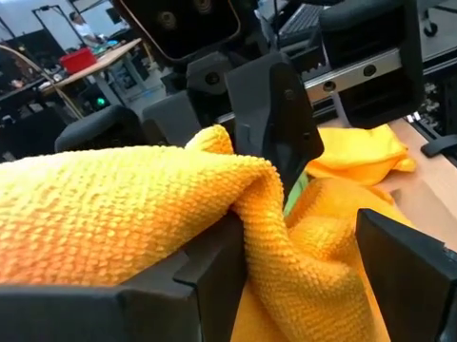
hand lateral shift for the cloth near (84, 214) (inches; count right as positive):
-2.0
